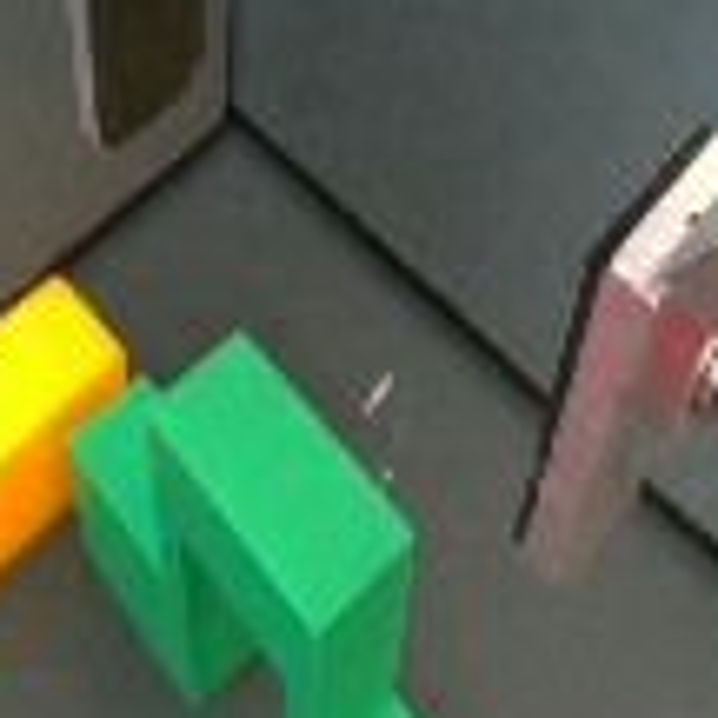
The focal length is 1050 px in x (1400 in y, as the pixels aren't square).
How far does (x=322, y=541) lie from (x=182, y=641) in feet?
0.276

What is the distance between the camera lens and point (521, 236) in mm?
372

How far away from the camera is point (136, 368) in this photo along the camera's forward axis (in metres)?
0.380

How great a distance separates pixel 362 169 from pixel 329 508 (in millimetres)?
198

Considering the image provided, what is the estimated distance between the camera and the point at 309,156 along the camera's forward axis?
16.95 inches

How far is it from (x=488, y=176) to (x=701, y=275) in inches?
10.48

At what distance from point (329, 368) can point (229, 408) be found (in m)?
0.145

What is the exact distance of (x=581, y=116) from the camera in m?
0.337

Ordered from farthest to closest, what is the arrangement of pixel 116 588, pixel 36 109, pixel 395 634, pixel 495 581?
1. pixel 36 109
2. pixel 495 581
3. pixel 116 588
4. pixel 395 634

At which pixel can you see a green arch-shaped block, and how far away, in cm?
(289,628), 22.4 cm

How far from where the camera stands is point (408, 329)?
40.1 cm

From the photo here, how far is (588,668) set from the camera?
33.2 centimetres

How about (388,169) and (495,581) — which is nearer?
(495,581)

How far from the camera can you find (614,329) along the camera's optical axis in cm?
11.6

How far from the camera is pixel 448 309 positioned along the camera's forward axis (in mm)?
408

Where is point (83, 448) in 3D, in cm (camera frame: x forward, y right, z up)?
(30.3, -8.2, -2.0)

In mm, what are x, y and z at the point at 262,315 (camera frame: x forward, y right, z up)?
(399, -37, 12)

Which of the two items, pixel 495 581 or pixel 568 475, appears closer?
pixel 568 475
